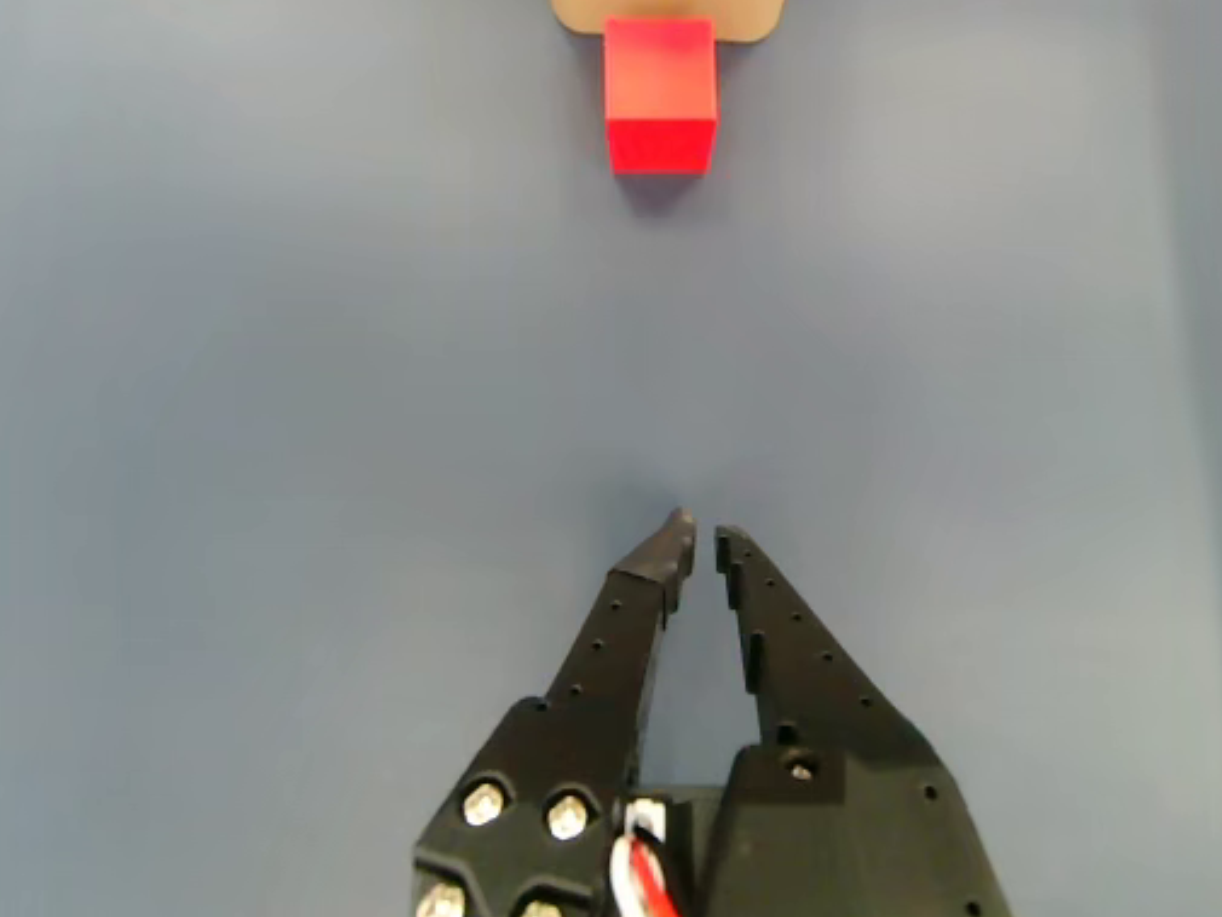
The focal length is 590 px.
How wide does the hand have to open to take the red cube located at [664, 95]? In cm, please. 3.0 cm
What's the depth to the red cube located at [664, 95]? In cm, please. 16.2 cm
